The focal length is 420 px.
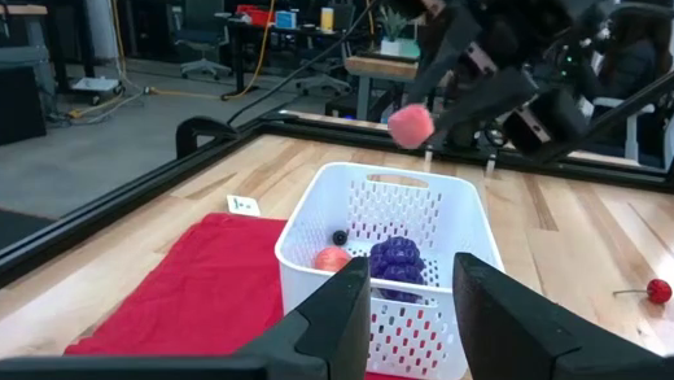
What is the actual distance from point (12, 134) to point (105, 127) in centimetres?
61.7

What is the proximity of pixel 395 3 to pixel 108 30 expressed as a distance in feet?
16.561

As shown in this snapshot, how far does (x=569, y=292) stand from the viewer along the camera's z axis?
16.18 inches

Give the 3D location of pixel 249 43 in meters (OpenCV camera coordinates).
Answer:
(-0.944, -1.599, 4.704)

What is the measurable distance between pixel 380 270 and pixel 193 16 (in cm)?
492.2

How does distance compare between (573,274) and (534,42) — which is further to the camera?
(573,274)

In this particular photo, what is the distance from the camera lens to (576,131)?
299mm

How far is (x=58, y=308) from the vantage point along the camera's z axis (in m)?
0.349

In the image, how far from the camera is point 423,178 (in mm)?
439

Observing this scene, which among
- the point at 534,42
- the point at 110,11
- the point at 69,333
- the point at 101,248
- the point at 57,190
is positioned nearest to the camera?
the point at 534,42

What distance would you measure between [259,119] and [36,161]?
106.17 inches

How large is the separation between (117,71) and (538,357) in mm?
5309

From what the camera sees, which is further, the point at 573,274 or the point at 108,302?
the point at 573,274

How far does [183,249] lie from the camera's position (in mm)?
433

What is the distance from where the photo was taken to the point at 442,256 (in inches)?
17.62

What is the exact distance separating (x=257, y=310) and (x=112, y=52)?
16.588 ft

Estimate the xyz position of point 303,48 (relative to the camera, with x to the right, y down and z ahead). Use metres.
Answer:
(-0.351, -1.543, 4.663)

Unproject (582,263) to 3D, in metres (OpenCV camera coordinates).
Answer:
(0.287, 0.086, 0.464)

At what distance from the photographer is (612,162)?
77.6 cm

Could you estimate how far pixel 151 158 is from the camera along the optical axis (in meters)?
3.084

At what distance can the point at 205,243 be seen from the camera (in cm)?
44.7

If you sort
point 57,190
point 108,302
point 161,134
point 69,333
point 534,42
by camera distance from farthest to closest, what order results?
point 161,134 > point 57,190 > point 108,302 > point 69,333 > point 534,42

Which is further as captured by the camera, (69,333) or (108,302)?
(108,302)
